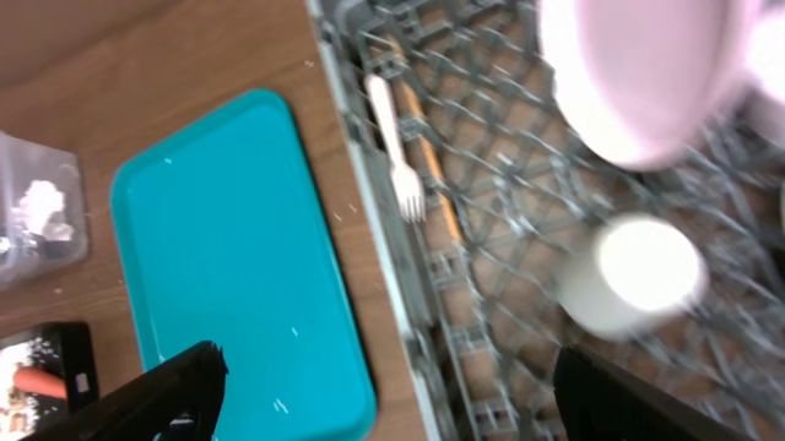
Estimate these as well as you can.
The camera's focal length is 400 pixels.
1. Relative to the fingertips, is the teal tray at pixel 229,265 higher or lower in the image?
higher
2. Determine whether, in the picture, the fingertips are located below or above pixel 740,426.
above
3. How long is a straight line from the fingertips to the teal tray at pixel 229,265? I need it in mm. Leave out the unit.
435
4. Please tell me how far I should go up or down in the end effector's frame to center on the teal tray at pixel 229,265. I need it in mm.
down by 181
